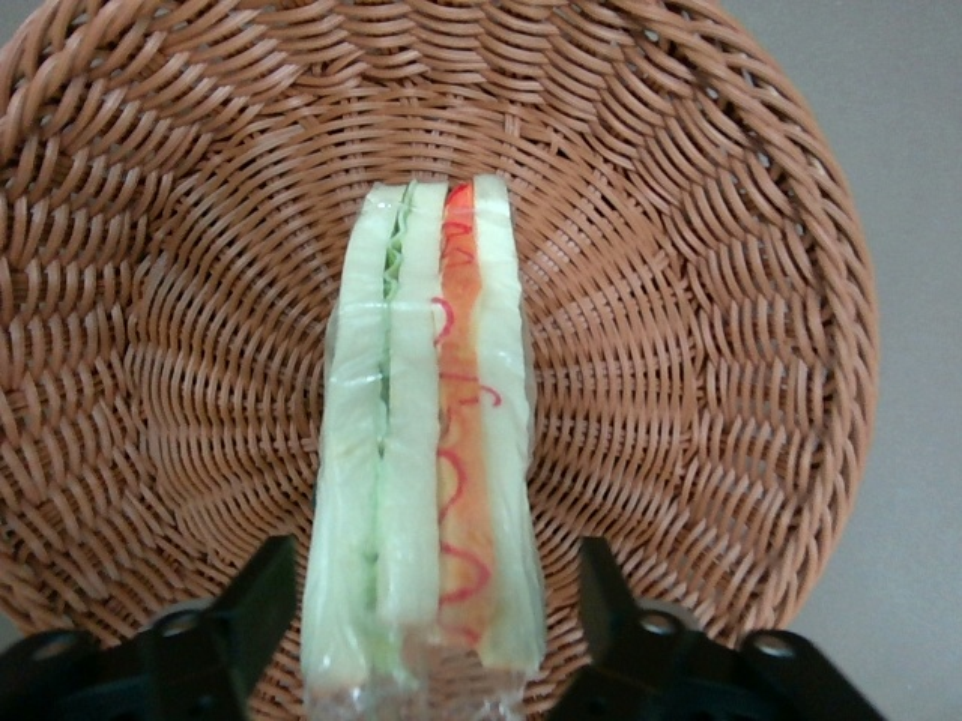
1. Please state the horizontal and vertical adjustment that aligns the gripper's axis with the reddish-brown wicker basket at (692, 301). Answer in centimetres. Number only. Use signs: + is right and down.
8.9, -6.8
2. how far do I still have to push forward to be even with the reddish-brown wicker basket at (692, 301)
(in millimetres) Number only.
64
